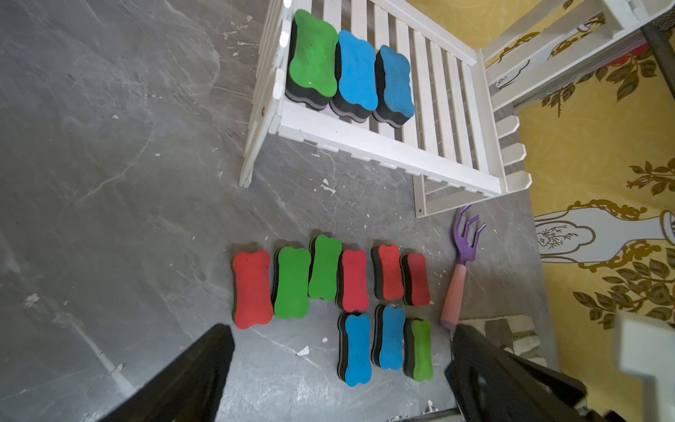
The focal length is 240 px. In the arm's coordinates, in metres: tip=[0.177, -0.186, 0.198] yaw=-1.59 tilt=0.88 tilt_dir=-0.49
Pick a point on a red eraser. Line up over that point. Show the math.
Red eraser: pixel (254, 311)
Going straight down, the gripper lands at: (257, 303)
Offset right in the picture ≈ -0.002 m
Offset up in the picture ≈ -0.007 m
Picture right, in the arm's axes = (cos(yaw), sin(yaw)) = (cos(-1.59), sin(-1.59)) = (-0.019, -1.000)
Picture up, in the arm's axes = (-sin(yaw), cos(yaw)) = (1.000, -0.019)
Move = offset right × picture right + offset up × picture up = -0.002 × (-0.019, -1.000) + (-0.007) × (1.000, -0.019) = (-0.007, 0.002) m
Goal = tip + move = (0.177, -0.186) + (-0.007, 0.002) = (0.170, -0.184) m
Distance to move = √((-0.007)² + 0.002²) = 0.007 m
Lined up before moving (within 0.02 m)? 0.007 < 0.02, so yes
